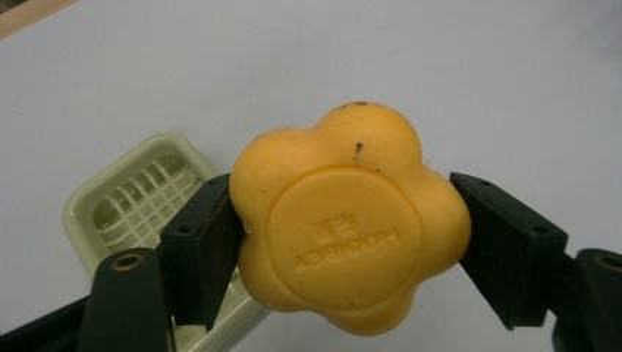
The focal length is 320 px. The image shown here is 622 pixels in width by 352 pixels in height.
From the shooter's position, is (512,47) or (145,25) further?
(145,25)

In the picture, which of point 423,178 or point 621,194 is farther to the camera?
point 621,194

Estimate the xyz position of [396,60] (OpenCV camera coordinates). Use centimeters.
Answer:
(6.7, -9.1, 25.0)

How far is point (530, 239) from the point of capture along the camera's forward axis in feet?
0.214

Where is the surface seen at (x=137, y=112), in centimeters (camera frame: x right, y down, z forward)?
(-13.4, -4.9, 24.3)

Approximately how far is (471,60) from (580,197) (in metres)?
0.122

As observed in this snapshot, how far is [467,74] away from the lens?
0.795ft

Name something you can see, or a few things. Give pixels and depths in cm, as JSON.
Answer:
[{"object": "empty tray", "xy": [134, 200], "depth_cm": 20.0}]

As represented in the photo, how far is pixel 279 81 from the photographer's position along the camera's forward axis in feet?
0.813

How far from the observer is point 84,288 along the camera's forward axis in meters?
0.197

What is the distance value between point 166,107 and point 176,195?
0.272 ft

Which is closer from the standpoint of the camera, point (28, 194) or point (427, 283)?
point (427, 283)

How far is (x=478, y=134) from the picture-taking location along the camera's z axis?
0.223m

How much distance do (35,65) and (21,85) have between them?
2.1 cm

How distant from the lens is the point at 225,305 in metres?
0.166

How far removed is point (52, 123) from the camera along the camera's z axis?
0.243 meters

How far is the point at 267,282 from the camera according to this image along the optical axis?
73 mm

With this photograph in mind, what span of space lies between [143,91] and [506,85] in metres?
0.279
